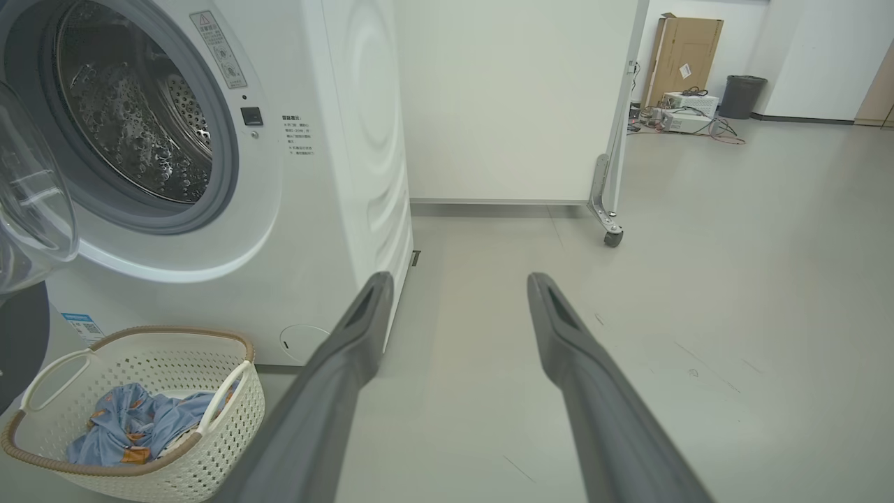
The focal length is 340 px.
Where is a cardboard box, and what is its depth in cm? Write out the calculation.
Pixel: (687, 35)
Endpoints: (652, 56), (710, 69)
Span in pixels = sqrt((710 - 652)^2 + (69 - 56)^2) = 59 px
Physical span ≈ 45.1 cm
Depth = focal length * physical span / span in pixels = 340 * 45.1 / 59 = 259.9 cm
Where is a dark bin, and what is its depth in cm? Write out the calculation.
Pixel: (743, 84)
Endpoints: (724, 92), (756, 101)
Span in pixels = sqrt((756 - 724)^2 + (101 - 92)^2) = 33 px
Physical span ≈ 21.9 cm
Depth = focal length * physical span / span in pixels = 340 * 21.9 / 33 = 225.6 cm
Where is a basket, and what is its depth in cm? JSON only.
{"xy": [181, 360], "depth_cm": 59.8}
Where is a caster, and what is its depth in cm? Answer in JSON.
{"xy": [612, 238], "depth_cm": 101.1}
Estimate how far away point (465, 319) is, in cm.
78.6
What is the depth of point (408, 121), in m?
1.00
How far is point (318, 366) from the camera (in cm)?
7.7
